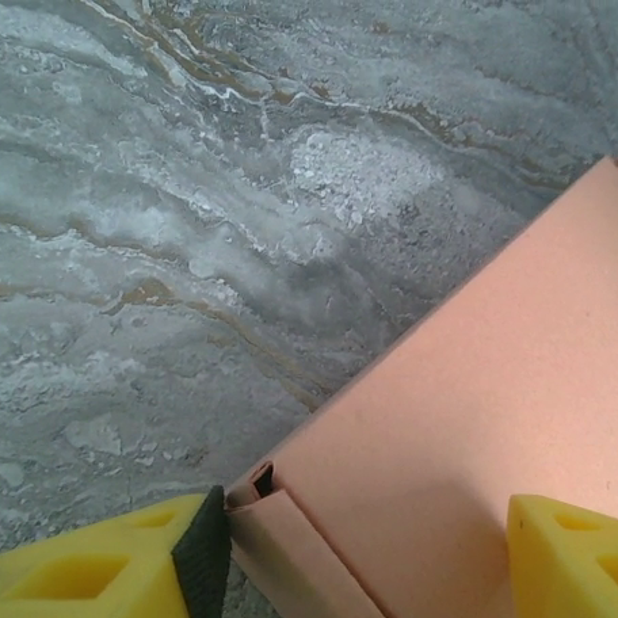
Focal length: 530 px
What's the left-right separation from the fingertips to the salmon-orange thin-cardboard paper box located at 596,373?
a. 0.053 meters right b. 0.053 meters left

a. 0.053 meters right

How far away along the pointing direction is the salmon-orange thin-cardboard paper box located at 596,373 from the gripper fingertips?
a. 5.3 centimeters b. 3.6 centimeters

b. 3.6 centimeters

